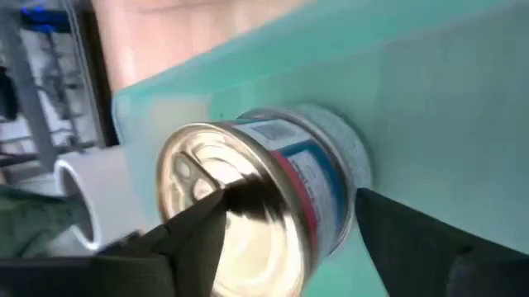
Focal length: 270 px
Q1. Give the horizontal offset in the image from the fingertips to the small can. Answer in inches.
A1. left by 0.3

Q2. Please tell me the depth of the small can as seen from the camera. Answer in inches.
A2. 3.7

